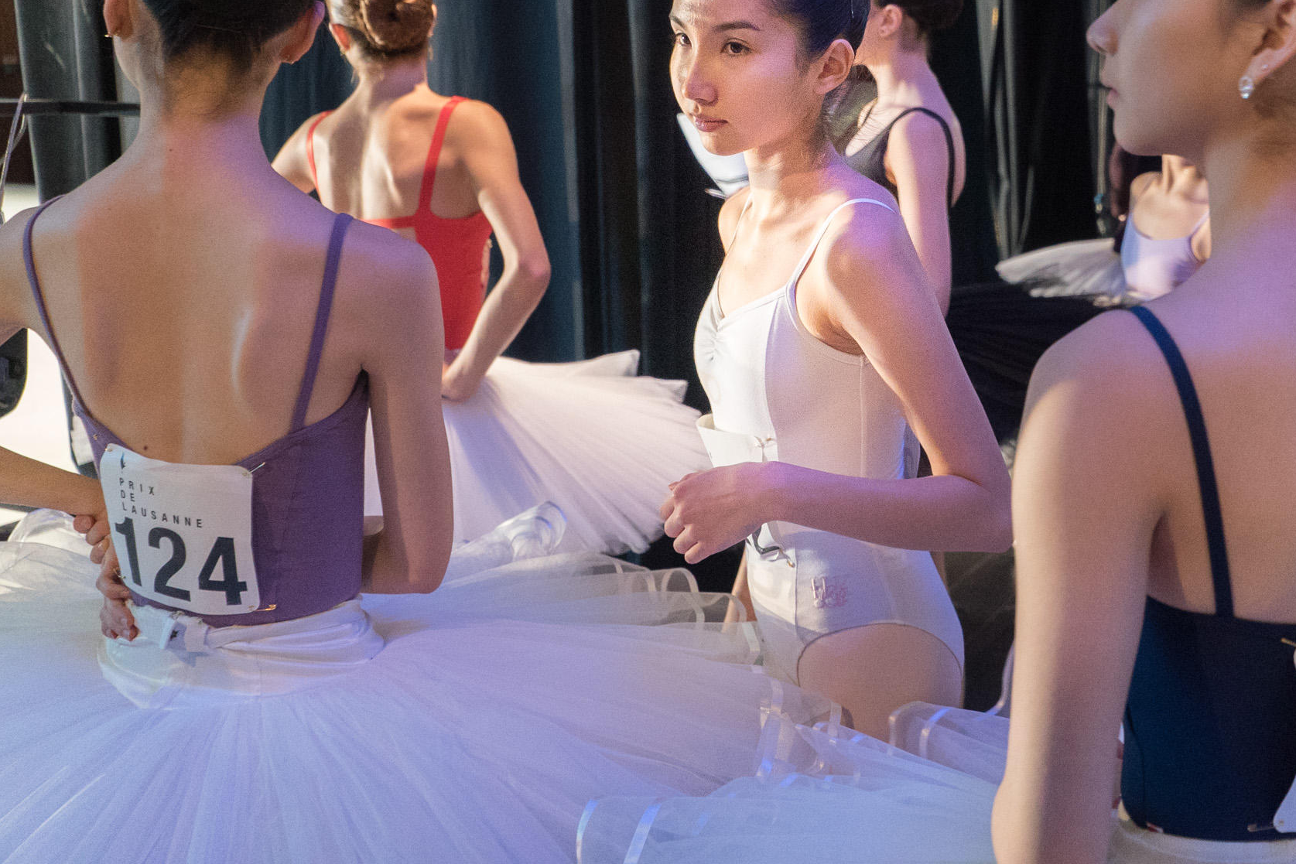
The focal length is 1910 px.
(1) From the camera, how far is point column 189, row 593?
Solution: 158 centimetres
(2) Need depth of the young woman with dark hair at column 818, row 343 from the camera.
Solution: 165 centimetres
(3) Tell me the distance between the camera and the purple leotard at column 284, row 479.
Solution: 157 centimetres
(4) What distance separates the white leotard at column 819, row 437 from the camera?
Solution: 168 centimetres
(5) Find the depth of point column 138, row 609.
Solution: 162 centimetres
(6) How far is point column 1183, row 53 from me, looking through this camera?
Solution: 121 centimetres
